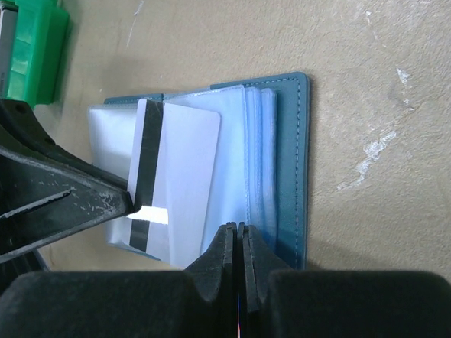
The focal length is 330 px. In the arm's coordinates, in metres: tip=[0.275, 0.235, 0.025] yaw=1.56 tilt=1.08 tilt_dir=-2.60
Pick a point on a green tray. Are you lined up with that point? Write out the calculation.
Green tray: pixel (50, 29)
Spot straight below the gripper: (249, 217)
Offset right in the picture ~ -0.251 m
Offset up in the picture ~ 0.160 m
Picture right, in the arm's axes = (cos(yaw), sin(yaw)) = (cos(1.56), sin(1.56)) = (0.011, 1.000)
Picture up, in the arm's axes = (-sin(yaw), cos(yaw)) = (-1.000, 0.011)
Move = offset right * picture right + offset up * picture up = -0.251 * (0.011, 1.000) + 0.160 * (-1.000, 0.011) = (-0.163, -0.249) m
Goal = tip + move = (0.275, 0.235) + (-0.163, -0.249) = (0.112, -0.014) m
Distance to move = sqrt((-0.163)**2 + (-0.249)**2) = 0.298 m
Lined up (within 0.02 m)? 0.298 >= 0.02, so no
